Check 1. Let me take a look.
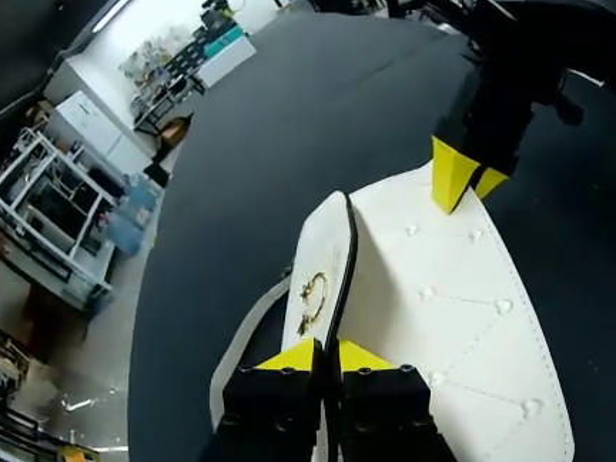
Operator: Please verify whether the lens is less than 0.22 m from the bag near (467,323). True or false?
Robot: True.
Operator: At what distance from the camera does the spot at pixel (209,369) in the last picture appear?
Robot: 0.274 m.
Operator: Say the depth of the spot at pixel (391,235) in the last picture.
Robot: 0.177 m.
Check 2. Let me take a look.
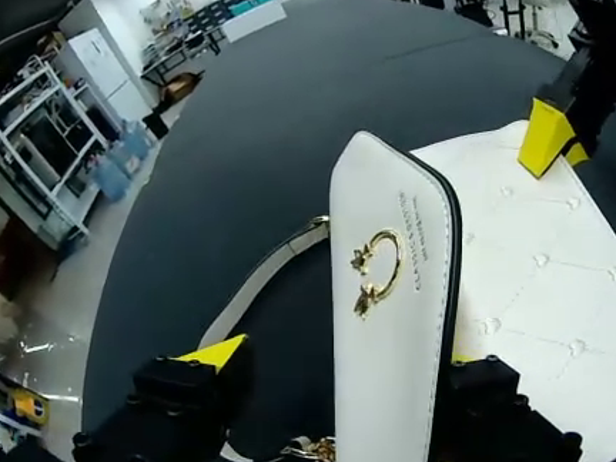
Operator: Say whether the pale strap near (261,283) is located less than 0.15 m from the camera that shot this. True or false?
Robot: False.
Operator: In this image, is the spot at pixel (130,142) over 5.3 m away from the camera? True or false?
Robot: False.
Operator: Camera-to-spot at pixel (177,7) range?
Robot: 3.724 m.
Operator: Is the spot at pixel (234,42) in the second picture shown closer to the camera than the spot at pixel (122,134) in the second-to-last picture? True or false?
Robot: True.
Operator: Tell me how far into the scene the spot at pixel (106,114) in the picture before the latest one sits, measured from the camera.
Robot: 3.894 m.
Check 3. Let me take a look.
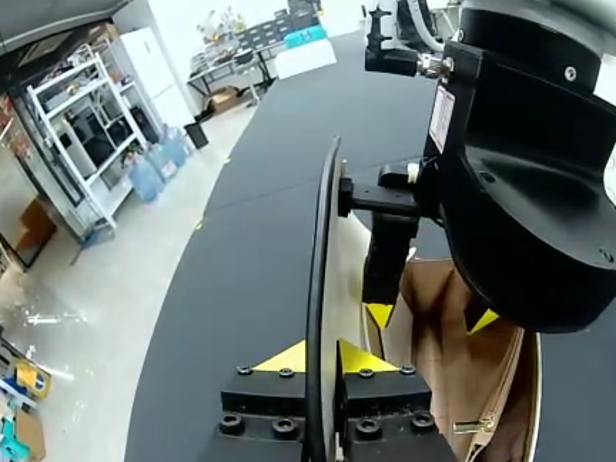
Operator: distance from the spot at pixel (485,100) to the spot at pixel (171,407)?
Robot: 0.423 m.
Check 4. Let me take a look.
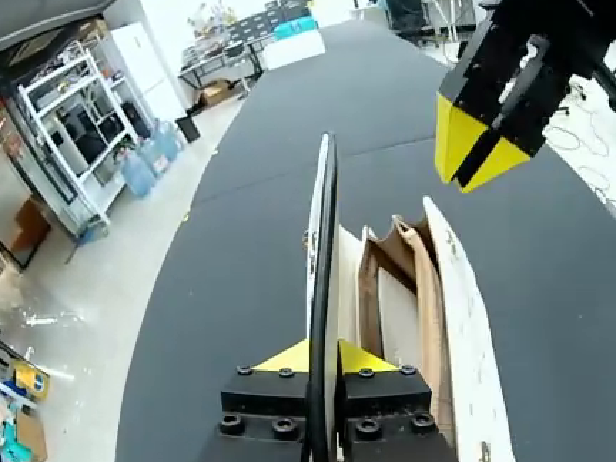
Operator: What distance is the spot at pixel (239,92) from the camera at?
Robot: 4.629 m.
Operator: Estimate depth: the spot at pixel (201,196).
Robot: 0.631 m.
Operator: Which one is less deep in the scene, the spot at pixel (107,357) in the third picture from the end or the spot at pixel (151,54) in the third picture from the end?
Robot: The spot at pixel (107,357) in the third picture from the end.
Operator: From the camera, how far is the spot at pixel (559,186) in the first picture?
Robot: 0.176 m.
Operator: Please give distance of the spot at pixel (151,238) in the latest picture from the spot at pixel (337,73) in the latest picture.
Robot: 2.050 m.
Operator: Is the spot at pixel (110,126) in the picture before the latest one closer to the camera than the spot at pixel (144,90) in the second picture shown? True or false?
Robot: True.
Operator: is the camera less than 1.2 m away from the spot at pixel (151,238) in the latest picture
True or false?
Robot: False.
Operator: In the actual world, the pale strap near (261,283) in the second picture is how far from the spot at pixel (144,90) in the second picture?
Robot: 5.226 m.
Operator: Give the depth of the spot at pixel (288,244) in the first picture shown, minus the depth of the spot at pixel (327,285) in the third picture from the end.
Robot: 0.109 m.
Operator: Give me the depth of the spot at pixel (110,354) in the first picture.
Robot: 2.141 m.
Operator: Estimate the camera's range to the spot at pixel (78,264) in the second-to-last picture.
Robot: 2.764 m.
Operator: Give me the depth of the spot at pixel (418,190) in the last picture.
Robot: 0.410 m.
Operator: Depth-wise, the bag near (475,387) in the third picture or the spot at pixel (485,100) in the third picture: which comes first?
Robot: The spot at pixel (485,100) in the third picture.
